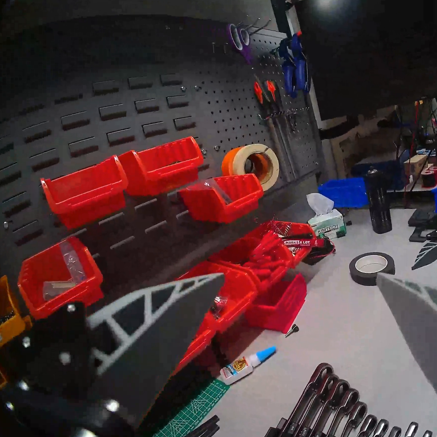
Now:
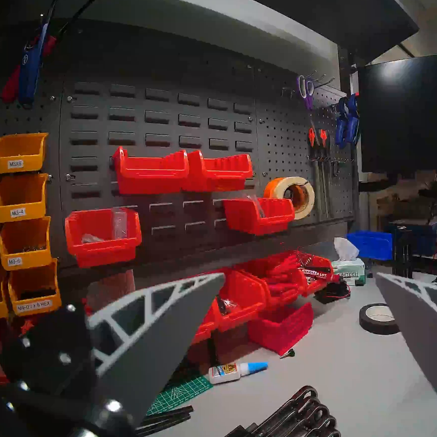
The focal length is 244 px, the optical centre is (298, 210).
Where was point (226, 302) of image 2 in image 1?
[216, 299]
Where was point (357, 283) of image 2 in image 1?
[338, 235]
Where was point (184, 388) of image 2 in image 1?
[203, 398]
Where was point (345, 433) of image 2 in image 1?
[369, 402]
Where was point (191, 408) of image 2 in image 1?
[216, 418]
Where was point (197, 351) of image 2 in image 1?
[202, 353]
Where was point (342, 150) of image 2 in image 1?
[295, 99]
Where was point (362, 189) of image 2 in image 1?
[324, 136]
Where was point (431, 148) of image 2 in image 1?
[390, 82]
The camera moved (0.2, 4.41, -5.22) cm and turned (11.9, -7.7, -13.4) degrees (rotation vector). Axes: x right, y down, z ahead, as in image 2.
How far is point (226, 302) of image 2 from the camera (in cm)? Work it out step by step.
In image 1: (216, 299)
Lens distortion: small
Corrected for the turn = (216, 299) rotated by (-11.9, 7.7, 13.4) degrees = (220, 336)
Parallax in y = 336 - 302 = 34 px
Pixels from centre = 336 - 210 = 126 px
Depth = (focal length * move down - pixels from centre * move ahead) / parallax = (244 * 4.41 - 126 * (-5.22)) / 34 = (1076.04 - (-657.72)) / 34 = 1733.76 / 34 = 51.0 cm
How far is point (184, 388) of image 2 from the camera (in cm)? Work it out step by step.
In image 1: (203, 398)
Lens distortion: too large to triangulate
Depth ≈ 38.4 cm
